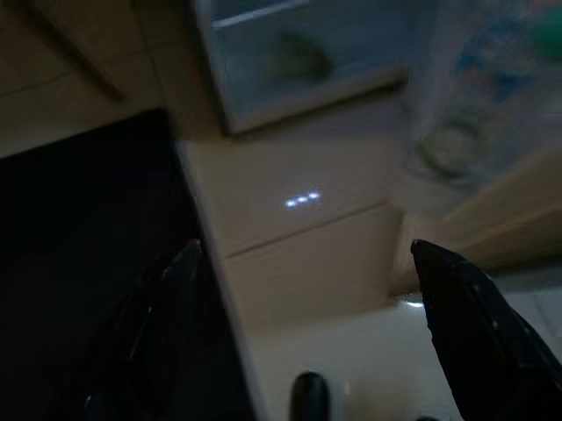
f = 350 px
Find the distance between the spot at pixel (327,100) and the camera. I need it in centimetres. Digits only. 85
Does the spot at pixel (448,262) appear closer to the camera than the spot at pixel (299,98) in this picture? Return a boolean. True
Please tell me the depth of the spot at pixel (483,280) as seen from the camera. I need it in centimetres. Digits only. 8
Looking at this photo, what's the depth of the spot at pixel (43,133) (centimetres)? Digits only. 82
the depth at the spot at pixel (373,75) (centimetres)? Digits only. 82
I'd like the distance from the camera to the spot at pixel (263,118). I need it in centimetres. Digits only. 83
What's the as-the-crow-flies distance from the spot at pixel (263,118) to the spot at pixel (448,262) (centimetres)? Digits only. 78
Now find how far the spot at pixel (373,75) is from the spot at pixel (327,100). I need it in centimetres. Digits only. 12
